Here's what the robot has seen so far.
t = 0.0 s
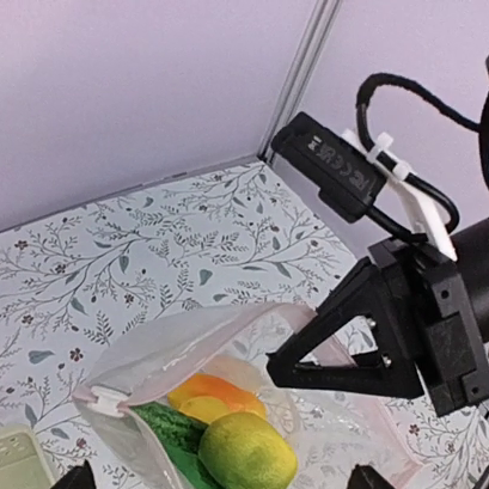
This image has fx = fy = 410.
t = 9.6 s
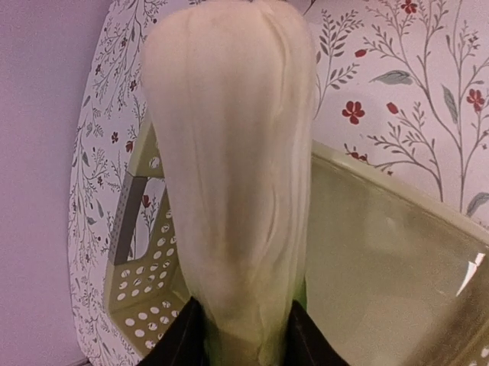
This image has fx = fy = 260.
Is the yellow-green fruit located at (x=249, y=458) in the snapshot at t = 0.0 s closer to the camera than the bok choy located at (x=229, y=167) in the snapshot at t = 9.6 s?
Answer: no
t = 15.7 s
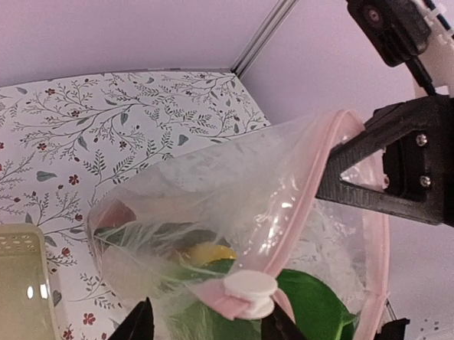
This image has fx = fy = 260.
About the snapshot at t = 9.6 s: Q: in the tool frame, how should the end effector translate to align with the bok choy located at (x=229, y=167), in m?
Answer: left by 0.004 m and up by 0.060 m
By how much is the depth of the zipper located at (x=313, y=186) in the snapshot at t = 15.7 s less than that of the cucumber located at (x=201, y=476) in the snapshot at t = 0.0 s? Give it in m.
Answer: 0.177 m
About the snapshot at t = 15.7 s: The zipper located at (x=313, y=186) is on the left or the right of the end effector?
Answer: right
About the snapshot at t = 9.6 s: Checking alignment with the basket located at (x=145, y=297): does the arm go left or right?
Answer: left
